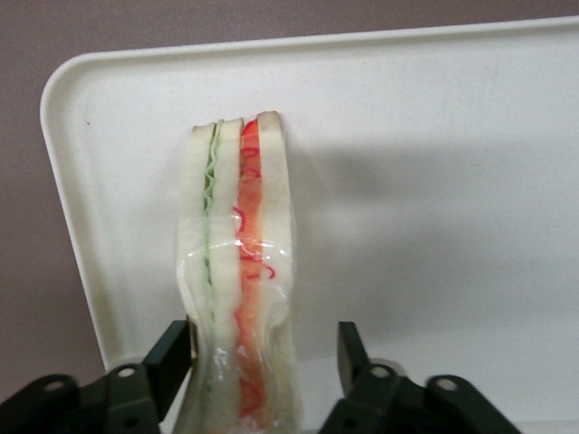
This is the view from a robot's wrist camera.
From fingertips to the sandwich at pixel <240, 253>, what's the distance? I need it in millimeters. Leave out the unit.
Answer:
48
